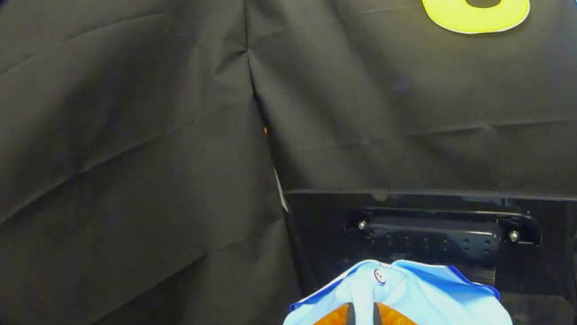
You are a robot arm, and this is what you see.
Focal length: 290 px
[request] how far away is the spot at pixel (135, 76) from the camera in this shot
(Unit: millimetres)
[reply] 612 mm, roughly.
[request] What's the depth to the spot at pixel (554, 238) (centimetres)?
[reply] The depth is 15.9 cm.
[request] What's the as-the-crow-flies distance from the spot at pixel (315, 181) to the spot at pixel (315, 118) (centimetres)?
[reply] Somewhere around 19.9 cm.
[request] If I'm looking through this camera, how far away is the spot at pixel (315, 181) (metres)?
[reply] Close to 0.808 m.
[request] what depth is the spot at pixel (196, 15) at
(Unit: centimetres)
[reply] Roughly 69.4 cm.
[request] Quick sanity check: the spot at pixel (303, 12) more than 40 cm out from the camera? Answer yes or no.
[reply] Yes
